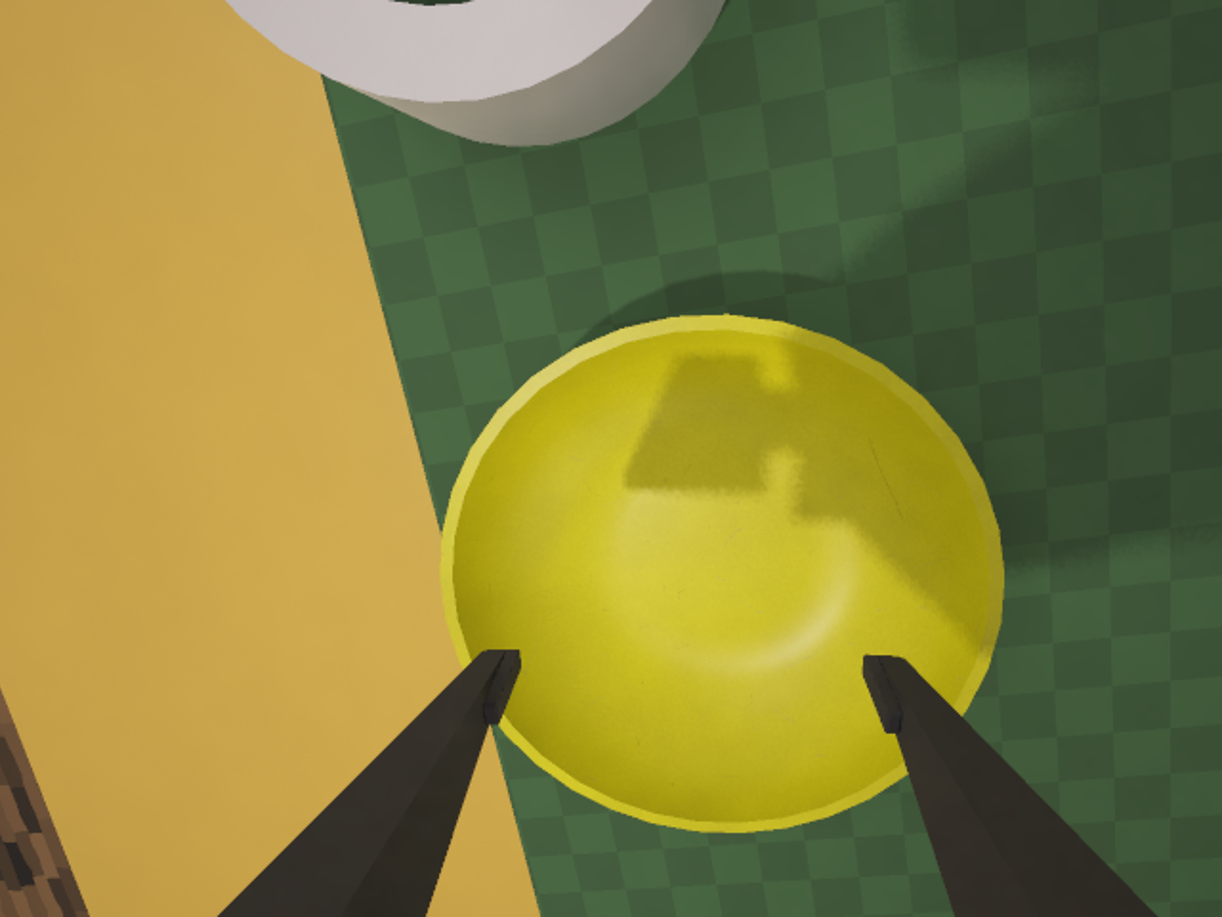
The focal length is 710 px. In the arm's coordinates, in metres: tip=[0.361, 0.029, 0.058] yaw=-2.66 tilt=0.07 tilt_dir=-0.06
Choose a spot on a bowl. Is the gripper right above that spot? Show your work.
Bowl: pixel (718, 568)
Where the gripper would land: (705, 529)
Gap right in the picture: about 0.003 m
Gap up in the picture: about -0.011 m
Picture right, in the arm's axes = (cos(yaw), sin(yaw)) = (cos(-2.66), sin(-2.66)) = (-0.886, -0.463)
Picture up, in the arm's axes = (-sin(yaw), cos(yaw)) = (0.463, -0.886)
Move = gap right * picture right + gap up * picture up = 0.003 * (-0.886, -0.463) + (-0.011) * (0.463, -0.886) = (-0.008, 0.008) m
Goal = tip + move = (0.361, 0.029) + (-0.008, 0.008) = (0.353, 0.037) m
Length of the move = sqrt((-0.008)^2 + 0.008^2) = 0.011 m
Lined up (within 0.02 m)? 0.011 < 0.02, so yes
